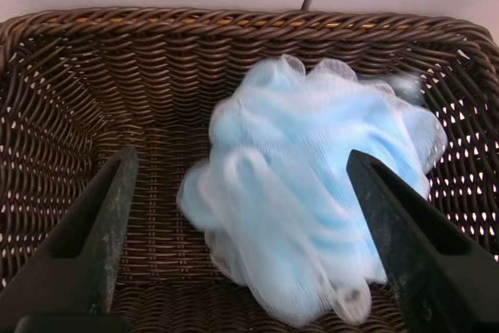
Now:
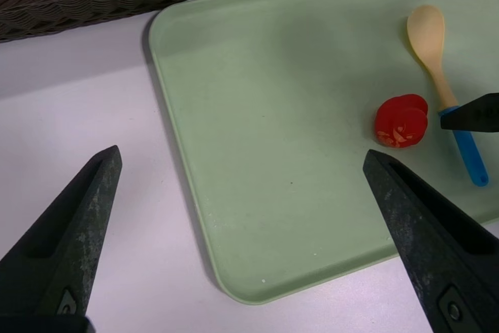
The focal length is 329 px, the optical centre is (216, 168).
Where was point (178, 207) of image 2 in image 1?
out of view
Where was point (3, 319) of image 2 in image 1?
on the gripper
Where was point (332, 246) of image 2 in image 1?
out of view
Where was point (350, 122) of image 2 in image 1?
out of view
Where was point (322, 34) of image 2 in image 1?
out of view
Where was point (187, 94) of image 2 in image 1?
out of view
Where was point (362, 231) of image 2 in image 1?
out of view
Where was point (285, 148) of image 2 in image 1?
out of view
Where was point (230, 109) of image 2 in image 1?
out of view
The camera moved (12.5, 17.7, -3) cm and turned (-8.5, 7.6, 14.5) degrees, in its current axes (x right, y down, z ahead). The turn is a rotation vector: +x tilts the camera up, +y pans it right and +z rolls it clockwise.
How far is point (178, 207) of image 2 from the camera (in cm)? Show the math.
Same point in image 1: out of view, so can't triangulate
Depth by eye ~ 27.9 cm
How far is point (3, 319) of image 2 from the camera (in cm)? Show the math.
Same point in image 1: it moves with the camera, so can't triangulate
Depth by eye ~ 5.9 cm
